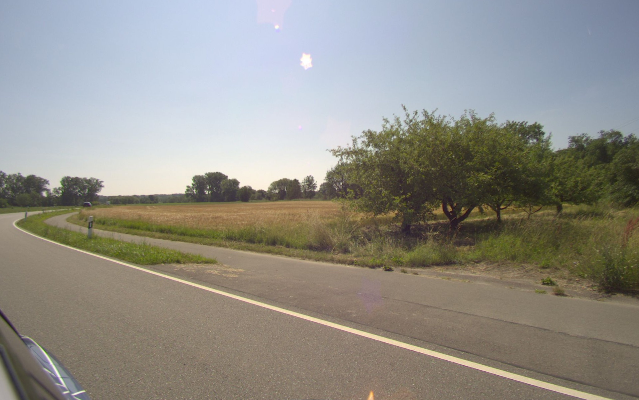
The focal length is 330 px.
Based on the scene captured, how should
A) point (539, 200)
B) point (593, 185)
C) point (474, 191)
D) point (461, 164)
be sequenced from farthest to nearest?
1. point (593, 185)
2. point (539, 200)
3. point (461, 164)
4. point (474, 191)

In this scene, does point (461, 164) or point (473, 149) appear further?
point (461, 164)

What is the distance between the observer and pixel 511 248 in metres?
9.36

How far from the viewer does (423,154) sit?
13.7 metres

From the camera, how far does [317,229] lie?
36.2ft

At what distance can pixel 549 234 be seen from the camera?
9563 millimetres

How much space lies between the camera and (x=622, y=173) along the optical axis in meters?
29.5

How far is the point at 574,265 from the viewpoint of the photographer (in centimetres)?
771

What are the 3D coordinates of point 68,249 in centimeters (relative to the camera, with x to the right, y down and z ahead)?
(-875, 175, 1178)

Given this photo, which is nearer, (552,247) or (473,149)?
(552,247)

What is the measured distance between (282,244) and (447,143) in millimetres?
7834

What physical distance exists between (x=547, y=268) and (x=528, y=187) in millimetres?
6538

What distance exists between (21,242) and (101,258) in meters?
8.12

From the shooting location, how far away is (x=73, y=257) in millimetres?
9881

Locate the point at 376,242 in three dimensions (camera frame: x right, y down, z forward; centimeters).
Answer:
(196, 135, 1046)

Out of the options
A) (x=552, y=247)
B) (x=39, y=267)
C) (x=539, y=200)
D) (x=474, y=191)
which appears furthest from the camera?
(x=539, y=200)

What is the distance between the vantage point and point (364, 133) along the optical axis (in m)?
13.3

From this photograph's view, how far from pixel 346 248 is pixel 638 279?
6497 millimetres

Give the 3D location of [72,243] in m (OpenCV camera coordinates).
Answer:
(-9.32, 1.68, 12.78)

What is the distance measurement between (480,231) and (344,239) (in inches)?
364

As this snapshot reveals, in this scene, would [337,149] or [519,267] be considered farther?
[337,149]

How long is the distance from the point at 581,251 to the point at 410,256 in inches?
168

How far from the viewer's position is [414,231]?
55.8 ft
